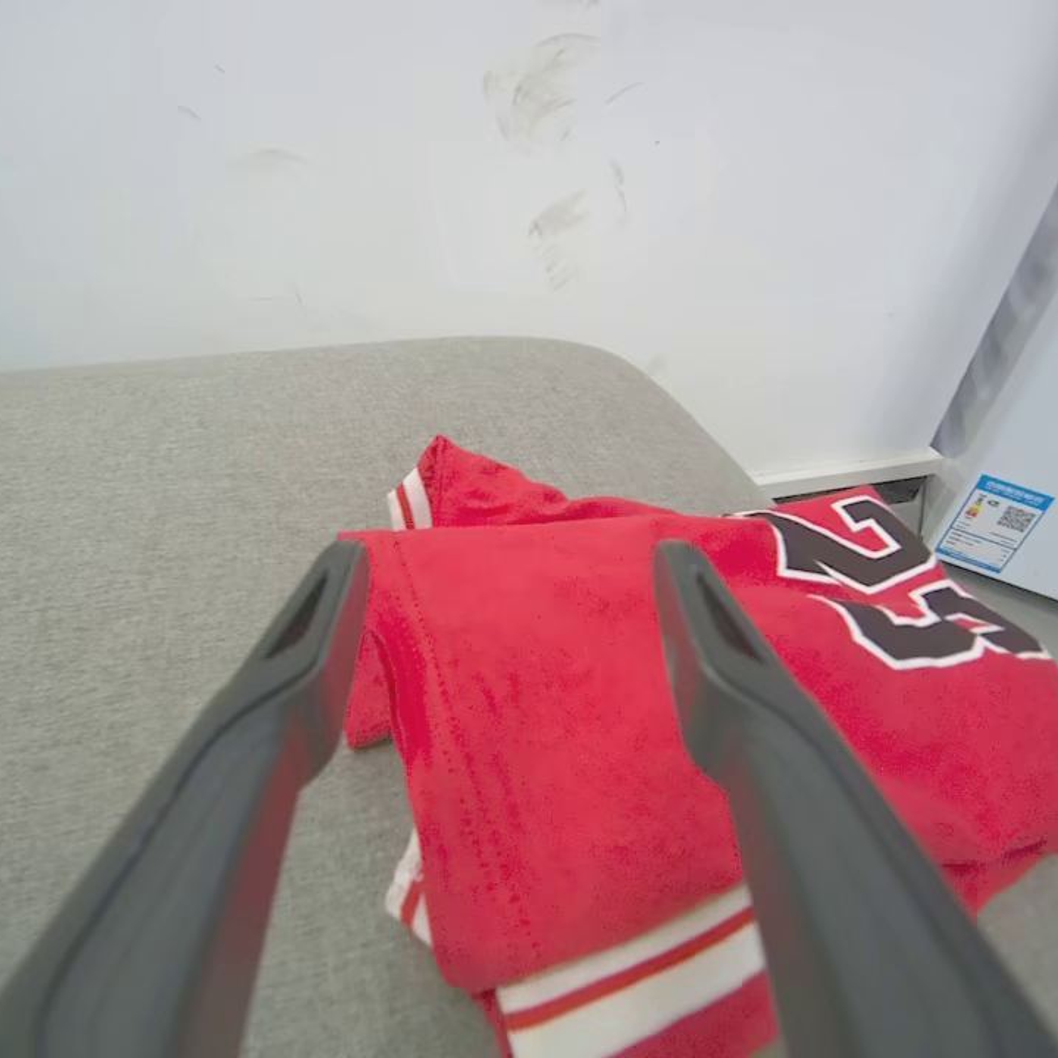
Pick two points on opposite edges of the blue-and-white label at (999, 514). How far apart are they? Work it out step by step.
Real size ~ 10.4 cm
Opposite edges: (968, 564), (1017, 487)
Size in pixels = sqrt((1017 - 968)**2 + (564 - 487)**2) = 91 px
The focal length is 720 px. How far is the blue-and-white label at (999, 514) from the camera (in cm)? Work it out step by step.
Distance from the camera = focal length * real size / size in pixels = 720 * 10.4 / 91 = 82.3 cm
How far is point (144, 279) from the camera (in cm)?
50.7
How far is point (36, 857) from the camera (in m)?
0.17
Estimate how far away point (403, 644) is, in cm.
19.1
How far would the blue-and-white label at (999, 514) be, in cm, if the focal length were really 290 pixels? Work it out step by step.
Distance from the camera = focal length * real size / size in pixels = 290 * 10.4 / 91 = 33.1 cm
